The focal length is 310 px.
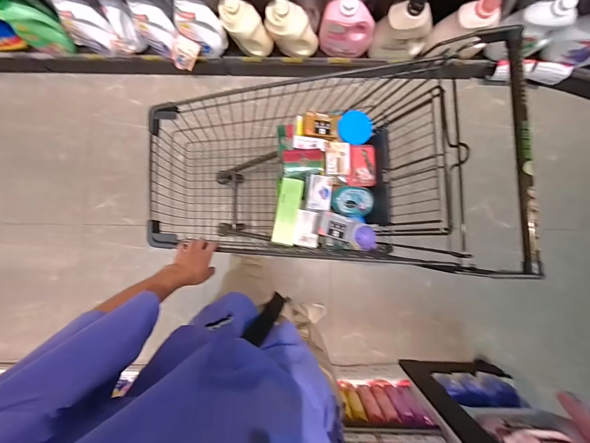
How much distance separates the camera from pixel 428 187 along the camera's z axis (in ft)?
2.37

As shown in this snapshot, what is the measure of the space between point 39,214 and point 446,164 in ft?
6.17

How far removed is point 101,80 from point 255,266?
1286 mm

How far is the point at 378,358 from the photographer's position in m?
1.49

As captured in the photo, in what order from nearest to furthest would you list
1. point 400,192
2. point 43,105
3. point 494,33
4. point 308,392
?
point 308,392, point 494,33, point 400,192, point 43,105

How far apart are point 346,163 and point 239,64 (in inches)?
35.61

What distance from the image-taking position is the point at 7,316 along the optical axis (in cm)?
144.4

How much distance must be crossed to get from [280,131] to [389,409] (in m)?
1.04

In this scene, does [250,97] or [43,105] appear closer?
[250,97]

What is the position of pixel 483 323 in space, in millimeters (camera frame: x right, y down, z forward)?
(860, 463, 1461)

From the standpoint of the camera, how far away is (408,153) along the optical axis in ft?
2.57

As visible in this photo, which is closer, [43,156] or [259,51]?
[259,51]

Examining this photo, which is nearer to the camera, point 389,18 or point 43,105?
point 389,18

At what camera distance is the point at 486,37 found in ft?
2.10

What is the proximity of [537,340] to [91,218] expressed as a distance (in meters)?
2.14

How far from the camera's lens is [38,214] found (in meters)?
1.57

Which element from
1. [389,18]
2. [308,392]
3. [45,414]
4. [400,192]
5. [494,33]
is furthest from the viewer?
[389,18]

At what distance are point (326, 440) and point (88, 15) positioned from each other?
1597mm

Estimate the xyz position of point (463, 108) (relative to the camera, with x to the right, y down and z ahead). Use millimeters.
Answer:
(836, -562, 1553)

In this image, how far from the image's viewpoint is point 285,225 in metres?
0.89

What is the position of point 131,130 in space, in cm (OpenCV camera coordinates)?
(-80.9, -45.2, 150.5)

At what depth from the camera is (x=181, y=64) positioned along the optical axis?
1368 mm

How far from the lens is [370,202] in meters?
0.88
